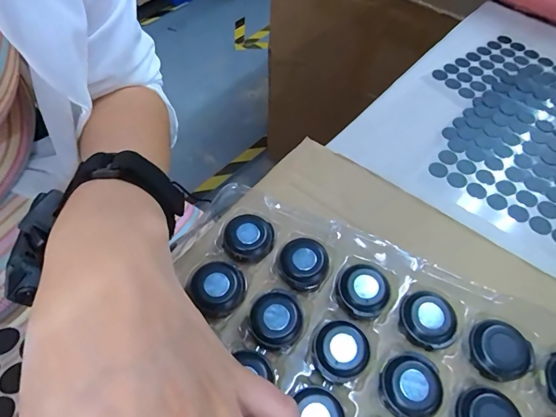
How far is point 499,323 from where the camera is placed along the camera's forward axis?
0.197 metres

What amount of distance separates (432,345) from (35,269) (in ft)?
0.691

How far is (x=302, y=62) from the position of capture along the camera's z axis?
0.788m

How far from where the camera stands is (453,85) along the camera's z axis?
1.077ft

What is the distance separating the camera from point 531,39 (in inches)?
14.43

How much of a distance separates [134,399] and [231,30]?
1.608 metres

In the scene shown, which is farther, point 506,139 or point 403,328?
point 506,139

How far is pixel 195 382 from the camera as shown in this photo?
0.131 m

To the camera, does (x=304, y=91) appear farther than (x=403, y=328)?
Yes

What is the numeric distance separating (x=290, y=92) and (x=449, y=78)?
0.552 metres

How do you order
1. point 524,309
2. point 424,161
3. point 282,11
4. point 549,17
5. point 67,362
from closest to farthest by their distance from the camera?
point 67,362
point 524,309
point 424,161
point 549,17
point 282,11

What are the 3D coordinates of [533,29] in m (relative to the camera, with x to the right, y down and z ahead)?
(0.268, -0.188, 0.379)

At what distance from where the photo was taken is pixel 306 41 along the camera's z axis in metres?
0.756

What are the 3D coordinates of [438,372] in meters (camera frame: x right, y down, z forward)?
(0.081, 0.083, 0.183)

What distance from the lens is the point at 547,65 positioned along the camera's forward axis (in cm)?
33.6

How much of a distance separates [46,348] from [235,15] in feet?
5.648

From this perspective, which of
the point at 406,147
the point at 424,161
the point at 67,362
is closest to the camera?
the point at 67,362

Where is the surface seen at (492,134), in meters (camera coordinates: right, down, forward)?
(0.172, -0.059, 0.291)

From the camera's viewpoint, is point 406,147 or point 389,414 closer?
point 389,414

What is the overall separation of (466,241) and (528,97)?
0.529ft

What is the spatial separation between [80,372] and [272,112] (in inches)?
34.49

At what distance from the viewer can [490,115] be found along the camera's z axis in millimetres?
301

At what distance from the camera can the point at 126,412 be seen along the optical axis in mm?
113
